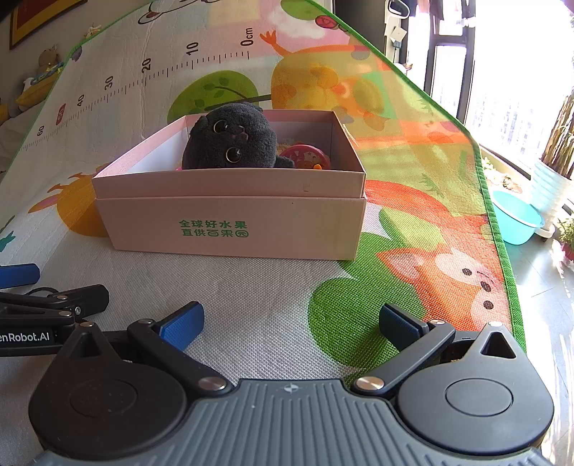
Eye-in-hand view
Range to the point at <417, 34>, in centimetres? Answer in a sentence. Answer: The point at <417, 34> sits 221.6 cm from the camera.
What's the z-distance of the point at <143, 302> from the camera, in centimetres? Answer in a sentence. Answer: The point at <143, 302> appears at a camera distance of 16.4 cm.
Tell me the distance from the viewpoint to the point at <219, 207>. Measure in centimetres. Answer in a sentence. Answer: Relative to the camera, the point at <219, 207> sits at a depth of 15.7 cm.
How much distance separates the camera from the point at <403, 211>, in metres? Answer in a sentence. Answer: The point at <403, 211> is at a depth of 0.255 m.
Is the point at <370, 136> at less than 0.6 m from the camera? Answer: yes
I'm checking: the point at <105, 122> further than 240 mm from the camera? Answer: yes
